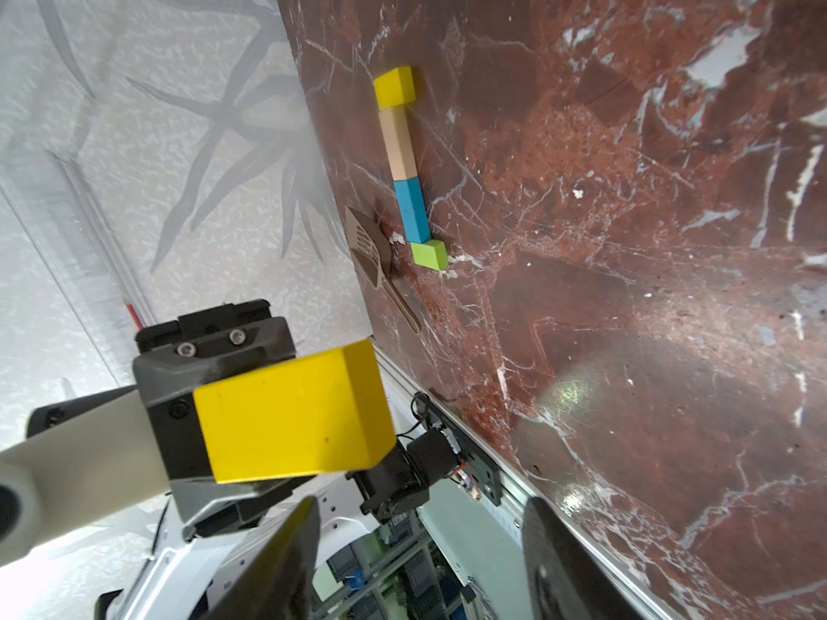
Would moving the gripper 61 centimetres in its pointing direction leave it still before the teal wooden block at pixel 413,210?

No

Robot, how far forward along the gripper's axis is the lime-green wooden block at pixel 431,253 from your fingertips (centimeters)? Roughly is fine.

28 centimetres

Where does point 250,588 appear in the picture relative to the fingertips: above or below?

Below

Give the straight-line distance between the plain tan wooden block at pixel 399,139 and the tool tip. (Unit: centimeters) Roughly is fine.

31 centimetres

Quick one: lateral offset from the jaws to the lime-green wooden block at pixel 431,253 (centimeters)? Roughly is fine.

Right: 1 centimetre

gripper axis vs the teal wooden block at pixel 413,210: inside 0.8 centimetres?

No

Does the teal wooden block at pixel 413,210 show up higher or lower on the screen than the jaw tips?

Higher

